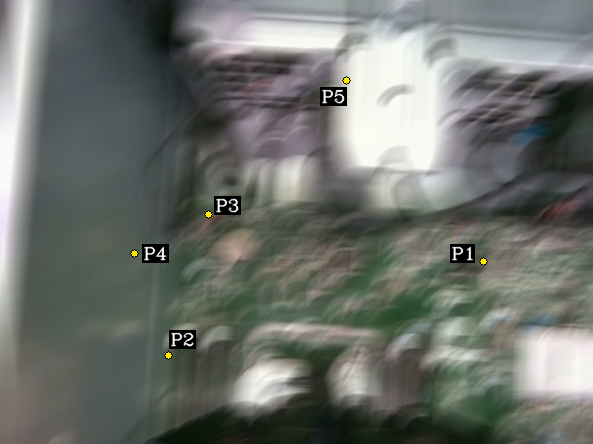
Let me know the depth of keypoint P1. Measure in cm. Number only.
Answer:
24.1
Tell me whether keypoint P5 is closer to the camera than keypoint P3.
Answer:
Yes.
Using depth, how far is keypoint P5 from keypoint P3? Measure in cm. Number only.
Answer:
12.6
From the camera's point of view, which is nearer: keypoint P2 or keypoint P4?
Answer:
keypoint P4
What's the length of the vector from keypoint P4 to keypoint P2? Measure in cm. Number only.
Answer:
8.3
